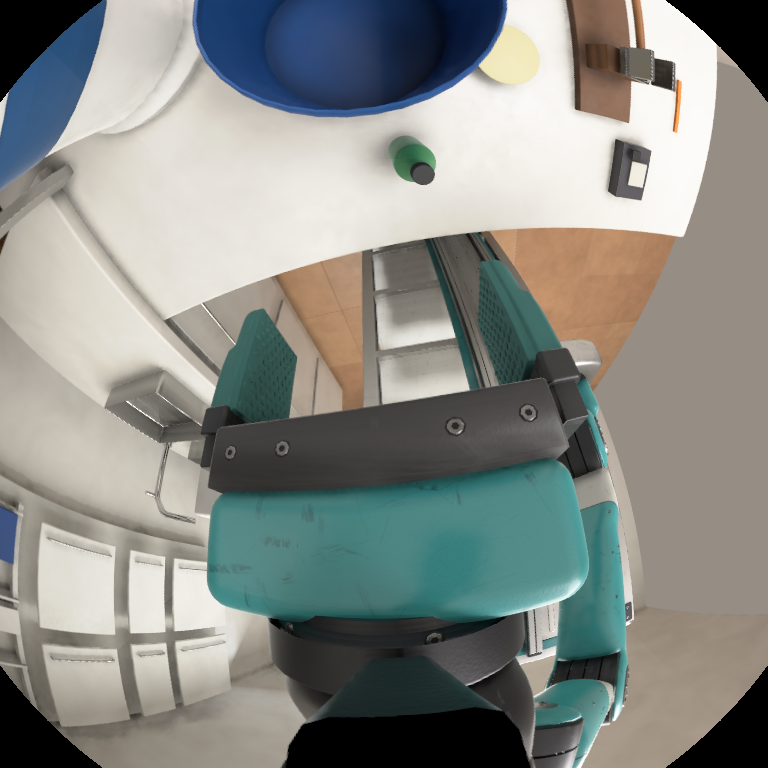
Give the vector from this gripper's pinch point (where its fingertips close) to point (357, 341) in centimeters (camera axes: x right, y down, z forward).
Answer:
(-18.5, -27.1, 190.1)

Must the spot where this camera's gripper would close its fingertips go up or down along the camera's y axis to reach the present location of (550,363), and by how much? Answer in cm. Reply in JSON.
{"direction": "down", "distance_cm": 2.7}

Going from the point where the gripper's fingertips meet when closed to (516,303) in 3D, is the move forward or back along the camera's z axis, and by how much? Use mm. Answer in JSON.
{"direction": "back", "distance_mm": 40}

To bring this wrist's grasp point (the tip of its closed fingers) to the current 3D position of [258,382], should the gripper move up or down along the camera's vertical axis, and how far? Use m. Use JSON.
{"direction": "down", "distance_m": 0.032}

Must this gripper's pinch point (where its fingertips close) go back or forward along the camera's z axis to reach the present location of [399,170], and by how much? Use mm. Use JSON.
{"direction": "forward", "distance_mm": 185}

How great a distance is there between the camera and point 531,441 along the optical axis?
0.187 ft

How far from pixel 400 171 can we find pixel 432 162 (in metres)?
0.04

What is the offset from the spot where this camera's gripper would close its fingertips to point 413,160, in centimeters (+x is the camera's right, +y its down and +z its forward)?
(4.1, -24.9, 15.7)

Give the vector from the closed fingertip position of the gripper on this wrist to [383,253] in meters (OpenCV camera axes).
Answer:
(0.002, -0.474, 0.908)

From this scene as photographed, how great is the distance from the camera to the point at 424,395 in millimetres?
923

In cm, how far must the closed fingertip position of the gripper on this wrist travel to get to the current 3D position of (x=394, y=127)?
44.2

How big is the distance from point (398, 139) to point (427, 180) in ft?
0.51

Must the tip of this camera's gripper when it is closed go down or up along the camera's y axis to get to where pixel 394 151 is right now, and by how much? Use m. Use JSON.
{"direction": "up", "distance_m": 0.299}

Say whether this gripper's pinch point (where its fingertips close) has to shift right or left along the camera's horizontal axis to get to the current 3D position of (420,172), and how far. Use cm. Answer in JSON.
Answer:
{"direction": "right", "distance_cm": 4.7}

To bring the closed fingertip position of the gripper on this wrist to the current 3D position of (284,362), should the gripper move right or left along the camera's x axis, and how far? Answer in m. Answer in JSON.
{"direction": "left", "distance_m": 0.044}

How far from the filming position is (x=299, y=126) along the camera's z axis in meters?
0.32

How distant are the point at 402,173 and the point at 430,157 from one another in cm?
4.5

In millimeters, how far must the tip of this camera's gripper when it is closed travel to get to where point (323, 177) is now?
447

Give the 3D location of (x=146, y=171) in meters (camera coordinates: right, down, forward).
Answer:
(-0.458, -0.410, 0.305)

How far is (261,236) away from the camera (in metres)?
0.49
